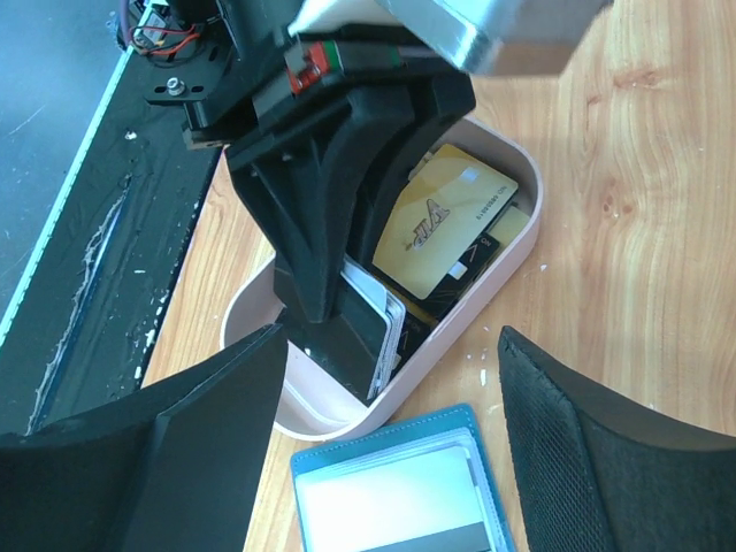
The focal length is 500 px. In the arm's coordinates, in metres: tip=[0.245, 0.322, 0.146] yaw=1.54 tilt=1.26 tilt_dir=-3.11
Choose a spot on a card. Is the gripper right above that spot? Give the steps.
Card: at (455, 196)
Where the gripper would land: (439, 399)
Error right in the image ≈ 0.015 m
Error up in the image ≈ 0.109 m
Image right, in the arm's axes = (cos(yaw), sin(yaw)) = (cos(1.54), sin(1.54)) = (0.031, 1.000)
Image up, in the arm's axes = (-sin(yaw), cos(yaw)) = (-1.000, 0.031)
Move = error right * image right + error up * image up = 0.015 * (0.031, 1.000) + 0.109 * (-1.000, 0.031) = (-0.109, 0.018) m
New position = tip + move = (0.245, 0.322) + (-0.109, 0.018) = (0.136, 0.340) m
Length of the move = sqrt((-0.109)^2 + 0.018^2) = 0.110 m
Lined up (within 0.02 m)? 0.110 >= 0.02, so no
